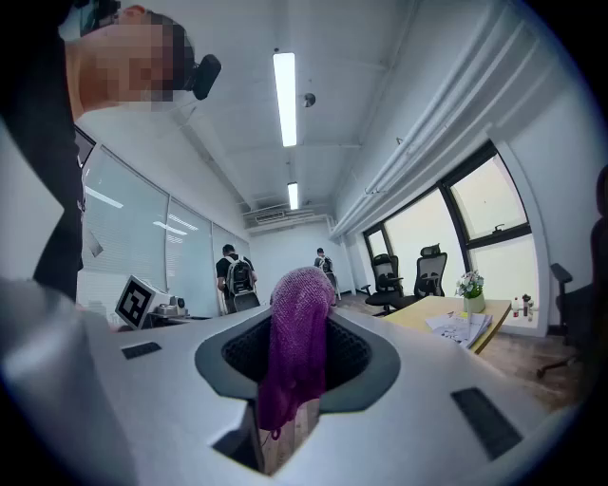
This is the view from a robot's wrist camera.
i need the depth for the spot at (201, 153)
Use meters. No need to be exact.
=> 2.16
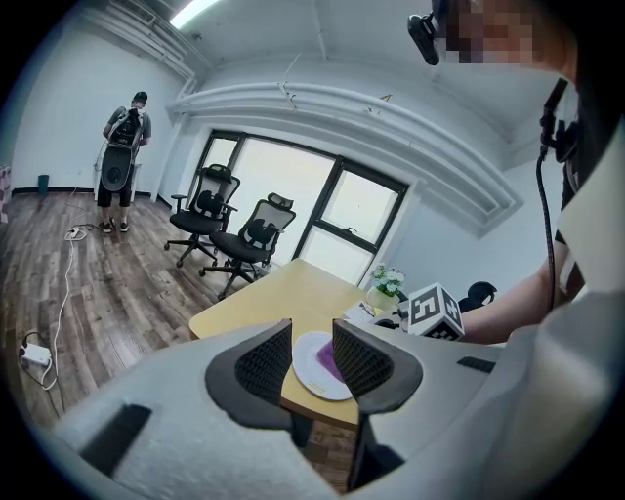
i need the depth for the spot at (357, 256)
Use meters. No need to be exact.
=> 1.88
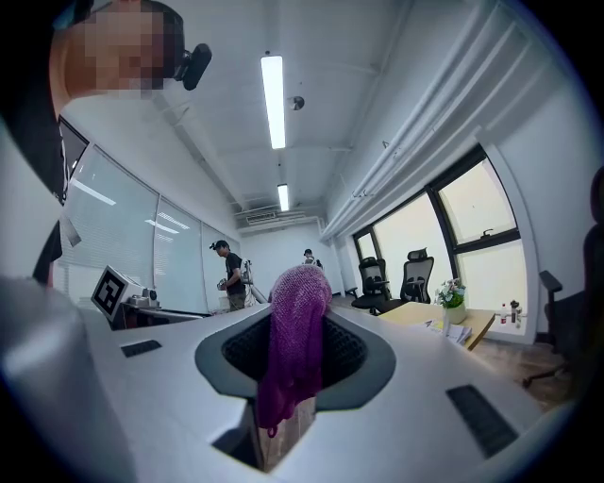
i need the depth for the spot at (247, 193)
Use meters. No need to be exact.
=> 3.71
